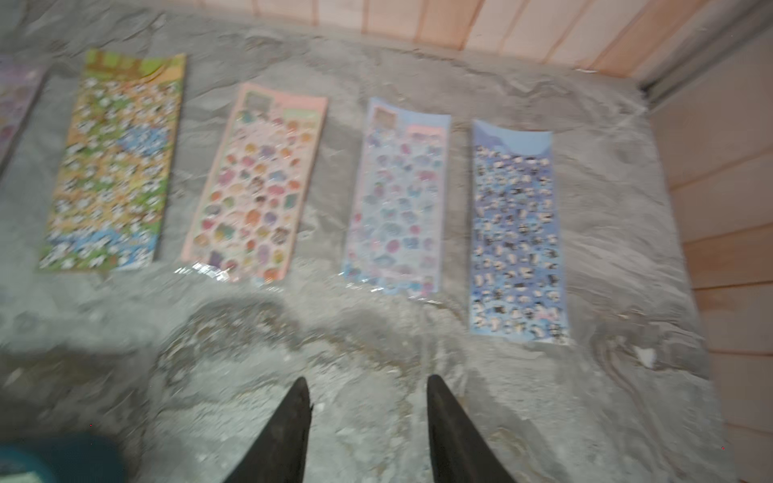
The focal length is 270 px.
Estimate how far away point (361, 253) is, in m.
0.263
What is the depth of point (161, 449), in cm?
20.7
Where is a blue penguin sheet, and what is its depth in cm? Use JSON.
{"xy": [516, 274], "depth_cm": 27.4}
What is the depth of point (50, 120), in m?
0.272
